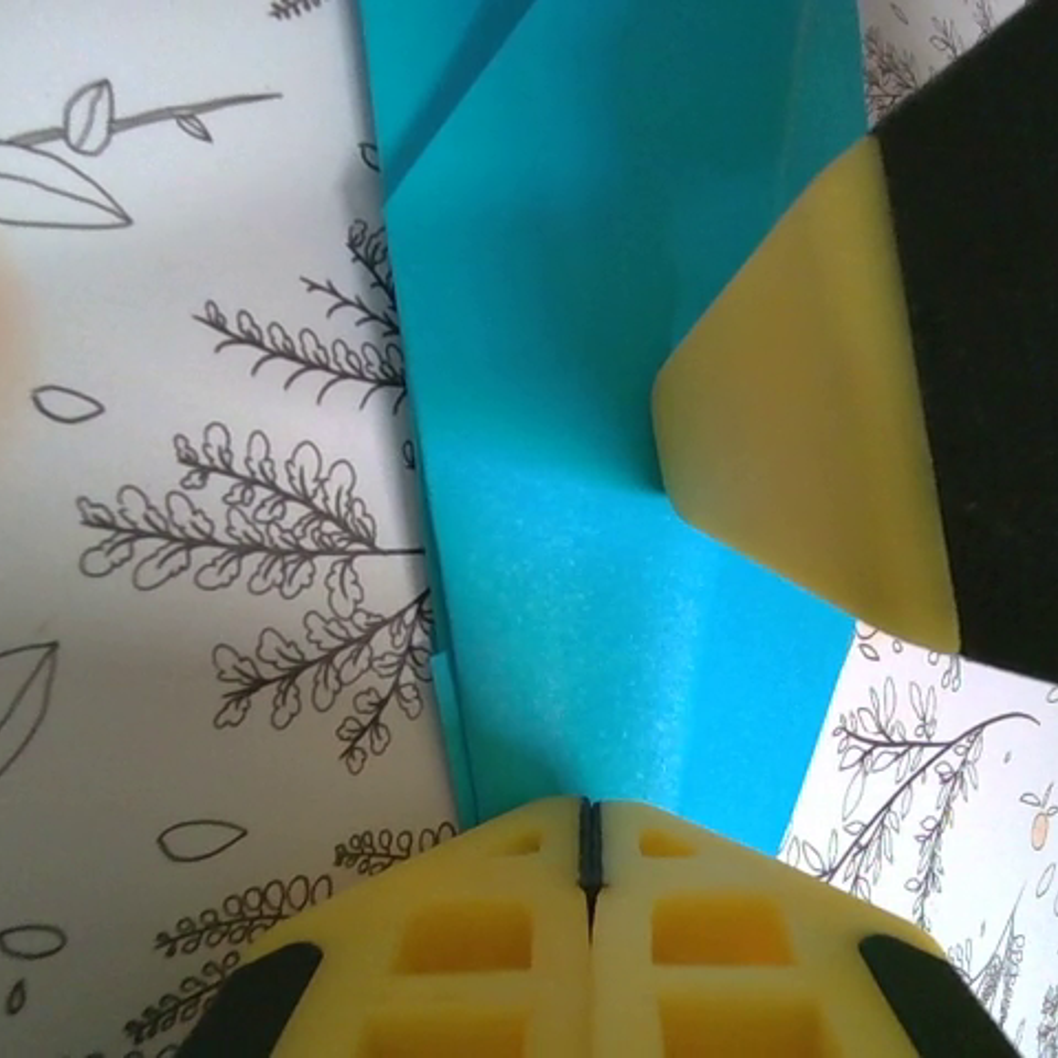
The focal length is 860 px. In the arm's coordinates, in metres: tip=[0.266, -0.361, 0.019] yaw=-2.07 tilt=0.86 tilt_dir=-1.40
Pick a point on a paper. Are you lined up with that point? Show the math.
Paper: pixel (565, 486)
Where the gripper would land, going straight down: (557, 834)
Offset right in the picture ≈ -0.001 m
Offset up in the picture ≈ 0.039 m
Picture right, in the arm's axes = (cos(yaw), sin(yaw)) = (cos(-2.07), sin(-2.07)) = (-0.479, -0.878)
Picture up, in the arm's axes = (-sin(yaw), cos(yaw)) = (0.878, -0.479)
Move = offset right × picture right + offset up × picture up = -0.001 × (-0.479, -0.878) + 0.039 × (0.878, -0.479) = (0.035, -0.018) m
Target = tip + move = (0.266, -0.361) + (0.035, -0.018) = (0.301, -0.379) m
Distance to move = √(0.035² + (-0.018)²) = 0.039 m
Lined up (within 0.02 m)? 0.039 ≥ 0.02, so no
